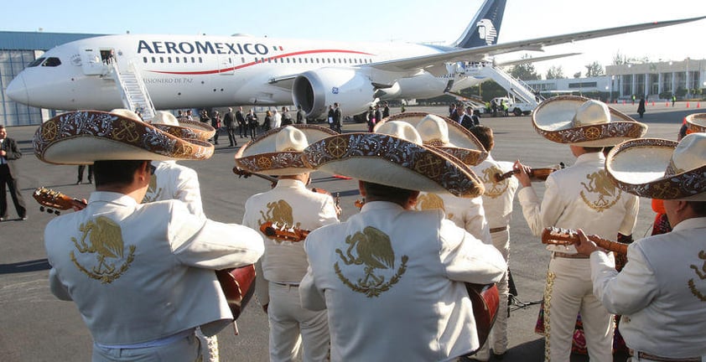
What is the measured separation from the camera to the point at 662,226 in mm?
3543

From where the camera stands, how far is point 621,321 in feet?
7.96

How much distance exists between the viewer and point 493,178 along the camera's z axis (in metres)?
4.14

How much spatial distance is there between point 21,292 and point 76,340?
5.75 feet

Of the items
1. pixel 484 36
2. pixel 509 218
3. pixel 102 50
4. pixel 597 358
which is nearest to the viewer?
pixel 597 358

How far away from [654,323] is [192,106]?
23671 millimetres

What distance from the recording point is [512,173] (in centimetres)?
351

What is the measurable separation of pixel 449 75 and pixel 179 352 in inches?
1233

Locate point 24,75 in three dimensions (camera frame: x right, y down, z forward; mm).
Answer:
(-12420, -3981, 20000)

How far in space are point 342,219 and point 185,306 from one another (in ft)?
21.4

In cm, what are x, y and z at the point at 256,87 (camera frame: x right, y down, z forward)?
(-455, -439, 2481)

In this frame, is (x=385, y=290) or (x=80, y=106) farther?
(x=80, y=106)

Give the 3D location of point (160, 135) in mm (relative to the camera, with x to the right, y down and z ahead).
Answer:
(-769, -183, 2111)

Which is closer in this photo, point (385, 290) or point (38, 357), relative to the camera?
point (385, 290)

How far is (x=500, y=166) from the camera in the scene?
167 inches

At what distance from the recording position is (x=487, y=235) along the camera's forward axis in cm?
367

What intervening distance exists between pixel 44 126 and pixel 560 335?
3.12 m

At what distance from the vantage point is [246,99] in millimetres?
25188

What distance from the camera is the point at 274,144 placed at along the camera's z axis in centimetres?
382

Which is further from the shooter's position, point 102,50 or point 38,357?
point 102,50

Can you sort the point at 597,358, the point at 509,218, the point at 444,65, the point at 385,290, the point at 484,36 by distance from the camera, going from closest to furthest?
the point at 385,290, the point at 597,358, the point at 509,218, the point at 444,65, the point at 484,36

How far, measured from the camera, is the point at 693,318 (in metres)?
2.17

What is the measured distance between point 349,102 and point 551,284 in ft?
66.3
